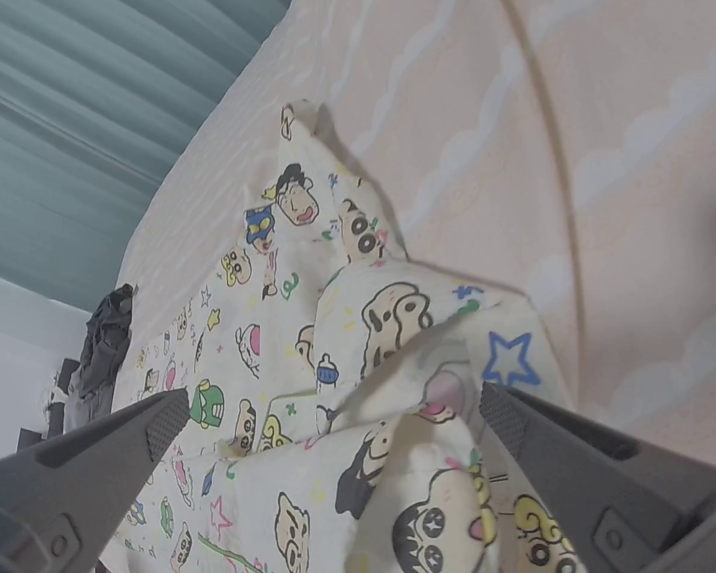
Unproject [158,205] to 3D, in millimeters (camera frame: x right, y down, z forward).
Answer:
(-804, -306, 1070)

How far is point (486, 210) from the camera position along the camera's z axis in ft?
0.432

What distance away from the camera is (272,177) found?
1.090 feet

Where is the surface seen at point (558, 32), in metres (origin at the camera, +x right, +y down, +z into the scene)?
(0.095, -0.109, 0.098)

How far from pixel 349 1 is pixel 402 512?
1.108 feet

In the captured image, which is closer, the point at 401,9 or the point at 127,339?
the point at 401,9

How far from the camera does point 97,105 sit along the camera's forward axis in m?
1.047

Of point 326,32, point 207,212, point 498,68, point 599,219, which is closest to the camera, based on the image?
point 599,219

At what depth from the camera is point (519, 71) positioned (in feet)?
0.369

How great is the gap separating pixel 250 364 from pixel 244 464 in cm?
10.4

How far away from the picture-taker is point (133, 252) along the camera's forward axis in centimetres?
115.6

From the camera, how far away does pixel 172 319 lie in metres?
0.444

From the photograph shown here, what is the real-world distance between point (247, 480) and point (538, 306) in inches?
6.78

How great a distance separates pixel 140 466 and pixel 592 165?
6.87 inches

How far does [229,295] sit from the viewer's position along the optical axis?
1.008ft

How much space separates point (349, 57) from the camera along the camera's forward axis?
0.707ft

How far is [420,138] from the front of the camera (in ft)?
0.533

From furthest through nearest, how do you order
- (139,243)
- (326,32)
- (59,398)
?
(59,398)
(139,243)
(326,32)

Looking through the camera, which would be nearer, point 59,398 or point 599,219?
point 599,219

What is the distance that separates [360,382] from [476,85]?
0.501 ft

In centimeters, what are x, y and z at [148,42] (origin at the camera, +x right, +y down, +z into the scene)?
(-92.7, -106.7, 92.7)

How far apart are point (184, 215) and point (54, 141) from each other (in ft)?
4.586

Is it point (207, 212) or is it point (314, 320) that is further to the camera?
point (207, 212)
